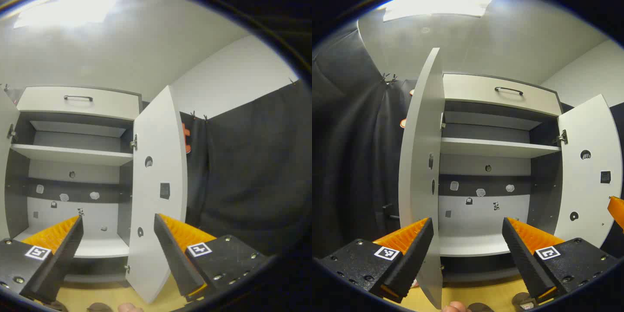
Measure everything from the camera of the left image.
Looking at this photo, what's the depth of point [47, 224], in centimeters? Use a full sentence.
The depth of point [47, 224] is 46.7 cm.

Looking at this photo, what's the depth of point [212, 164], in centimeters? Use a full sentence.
The depth of point [212, 164] is 109.0 cm.

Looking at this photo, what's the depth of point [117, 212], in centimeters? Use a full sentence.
The depth of point [117, 212] is 67.6 cm.

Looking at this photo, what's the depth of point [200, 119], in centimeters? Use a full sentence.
The depth of point [200, 119] is 121.2 cm.

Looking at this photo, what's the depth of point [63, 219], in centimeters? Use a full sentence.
The depth of point [63, 219] is 52.3 cm.

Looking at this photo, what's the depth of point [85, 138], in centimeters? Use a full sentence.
The depth of point [85, 138] is 67.3 cm.

